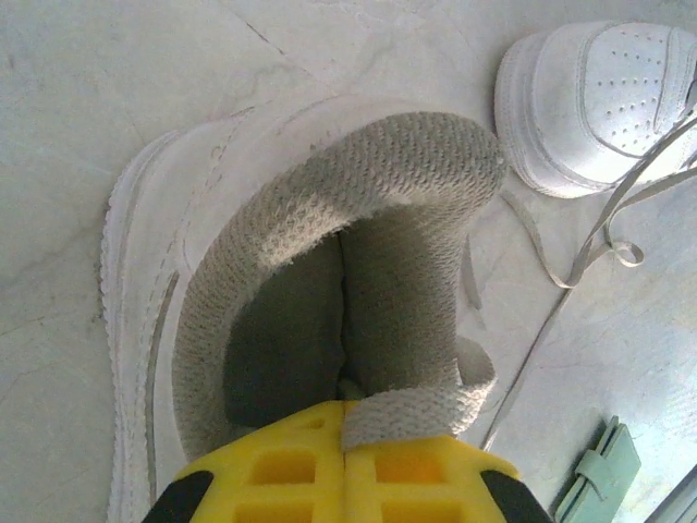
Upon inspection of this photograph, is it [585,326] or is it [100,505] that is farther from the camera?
[585,326]

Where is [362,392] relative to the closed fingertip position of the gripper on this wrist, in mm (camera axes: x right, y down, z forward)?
(4, -2, 17)

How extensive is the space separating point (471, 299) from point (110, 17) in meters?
0.216

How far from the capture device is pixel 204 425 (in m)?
0.082

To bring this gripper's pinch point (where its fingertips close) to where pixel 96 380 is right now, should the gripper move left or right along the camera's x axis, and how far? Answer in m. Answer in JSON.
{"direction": "left", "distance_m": 0.087}

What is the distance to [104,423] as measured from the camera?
151 millimetres

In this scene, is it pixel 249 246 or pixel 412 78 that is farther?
pixel 412 78

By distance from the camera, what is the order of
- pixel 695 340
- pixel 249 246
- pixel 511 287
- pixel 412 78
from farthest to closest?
pixel 695 340 > pixel 511 287 > pixel 412 78 > pixel 249 246

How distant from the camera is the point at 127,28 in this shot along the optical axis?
141mm

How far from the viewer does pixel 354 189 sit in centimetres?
6.5

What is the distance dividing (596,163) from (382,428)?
0.238 m

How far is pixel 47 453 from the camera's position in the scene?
0.142m

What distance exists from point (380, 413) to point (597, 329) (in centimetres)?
34.5

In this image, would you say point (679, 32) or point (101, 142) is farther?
point (679, 32)

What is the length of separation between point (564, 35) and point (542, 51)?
14 mm

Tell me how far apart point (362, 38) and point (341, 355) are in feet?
0.479

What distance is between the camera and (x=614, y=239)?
0.346 m

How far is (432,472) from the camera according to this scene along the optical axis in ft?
0.228

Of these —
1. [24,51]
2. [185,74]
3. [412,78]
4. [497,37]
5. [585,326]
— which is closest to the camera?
[24,51]

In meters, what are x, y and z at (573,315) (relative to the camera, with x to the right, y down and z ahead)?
(0.176, 0.040, 0.323)

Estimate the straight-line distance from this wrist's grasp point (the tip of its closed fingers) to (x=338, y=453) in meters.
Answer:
0.024

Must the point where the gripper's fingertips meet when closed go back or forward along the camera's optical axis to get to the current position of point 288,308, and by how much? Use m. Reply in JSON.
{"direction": "forward", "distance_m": 0.025}

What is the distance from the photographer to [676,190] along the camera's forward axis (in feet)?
1.327

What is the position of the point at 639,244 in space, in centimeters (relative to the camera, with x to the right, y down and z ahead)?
(26.2, -1.6, 37.3)

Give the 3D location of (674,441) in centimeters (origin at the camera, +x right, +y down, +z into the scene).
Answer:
(37.9, 20.4, 48.3)

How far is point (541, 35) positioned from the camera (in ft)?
0.742

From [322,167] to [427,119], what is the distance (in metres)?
0.019
